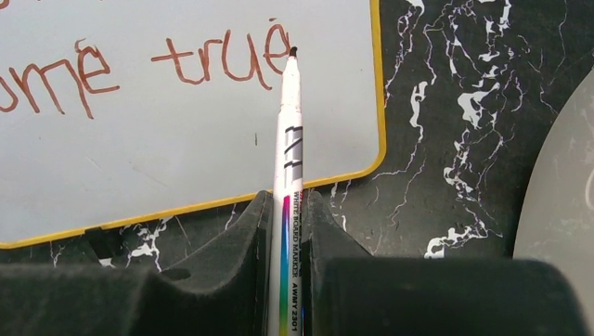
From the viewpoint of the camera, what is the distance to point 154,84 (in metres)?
0.28

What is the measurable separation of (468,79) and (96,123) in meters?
0.34

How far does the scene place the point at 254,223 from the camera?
0.366 ft

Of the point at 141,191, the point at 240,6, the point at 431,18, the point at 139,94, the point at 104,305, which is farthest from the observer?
the point at 431,18

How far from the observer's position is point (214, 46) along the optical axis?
272 millimetres

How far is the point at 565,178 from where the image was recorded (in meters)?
0.28

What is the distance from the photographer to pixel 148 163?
0.32 metres

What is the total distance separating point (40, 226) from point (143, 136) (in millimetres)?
124

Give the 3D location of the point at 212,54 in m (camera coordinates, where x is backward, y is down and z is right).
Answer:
(-0.274, -0.078, -0.058)

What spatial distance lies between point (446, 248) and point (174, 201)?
0.779 ft

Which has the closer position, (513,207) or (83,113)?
(83,113)

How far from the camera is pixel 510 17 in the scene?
0.42m

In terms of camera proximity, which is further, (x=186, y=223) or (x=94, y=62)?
(x=186, y=223)

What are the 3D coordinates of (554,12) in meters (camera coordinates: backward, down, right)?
(-0.418, -0.168, 0.279)

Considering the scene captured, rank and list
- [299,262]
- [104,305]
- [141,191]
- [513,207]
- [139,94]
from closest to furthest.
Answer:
[104,305], [299,262], [139,94], [141,191], [513,207]

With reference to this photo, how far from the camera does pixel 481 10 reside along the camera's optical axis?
0.42 m

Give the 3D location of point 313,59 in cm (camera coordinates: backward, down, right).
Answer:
(-28.4, -7.7, 1.2)

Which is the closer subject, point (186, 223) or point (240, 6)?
point (240, 6)

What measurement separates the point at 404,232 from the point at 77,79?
11.14 inches

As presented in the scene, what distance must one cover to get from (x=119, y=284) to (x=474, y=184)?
1.236ft

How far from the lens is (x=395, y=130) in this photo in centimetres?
38.6

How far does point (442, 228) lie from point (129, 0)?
0.989ft

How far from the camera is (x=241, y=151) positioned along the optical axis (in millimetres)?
321
